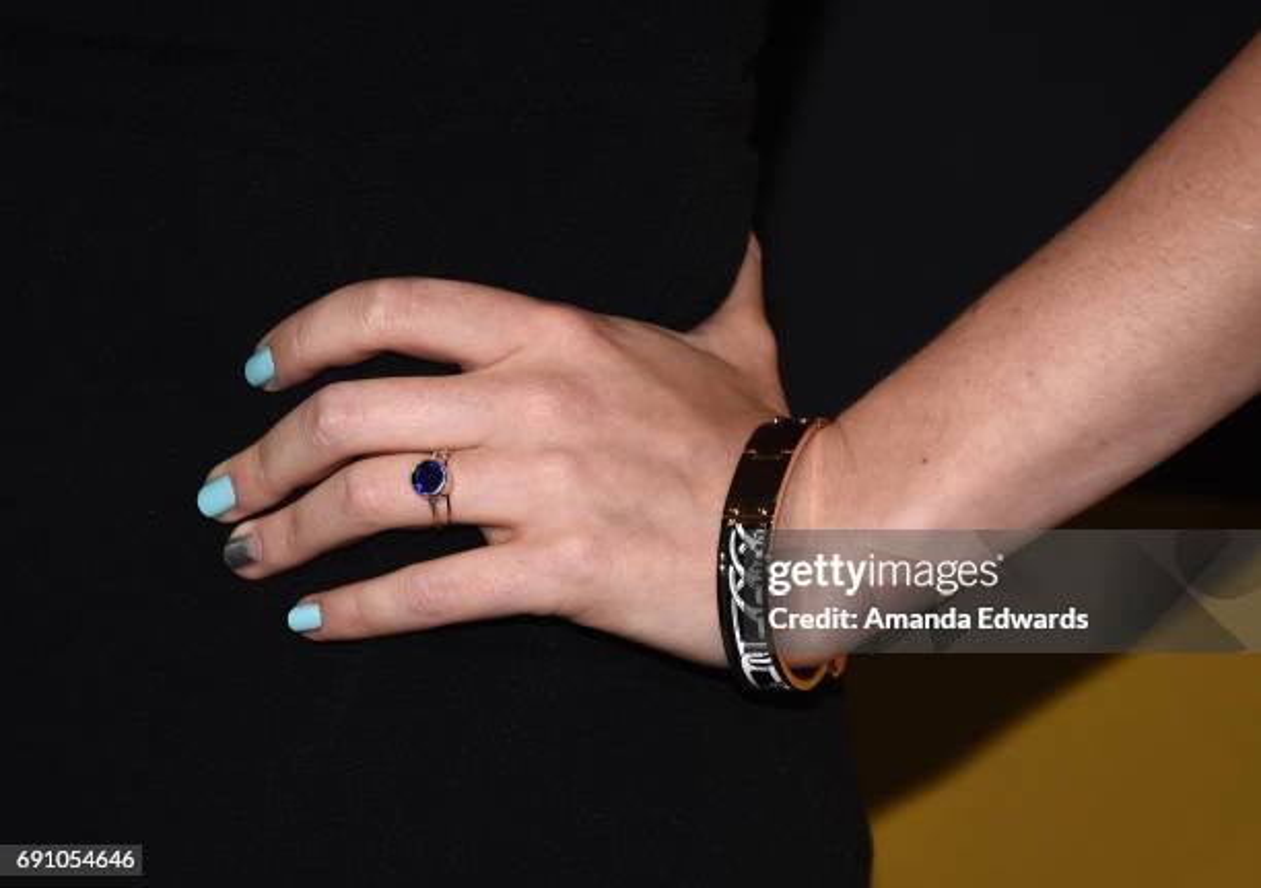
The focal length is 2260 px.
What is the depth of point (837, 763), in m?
0.573
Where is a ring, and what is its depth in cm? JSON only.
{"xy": [435, 485], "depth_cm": 53.6}
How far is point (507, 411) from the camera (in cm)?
54.6
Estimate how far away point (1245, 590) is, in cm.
78.3
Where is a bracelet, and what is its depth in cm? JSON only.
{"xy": [753, 557], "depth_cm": 55.8}
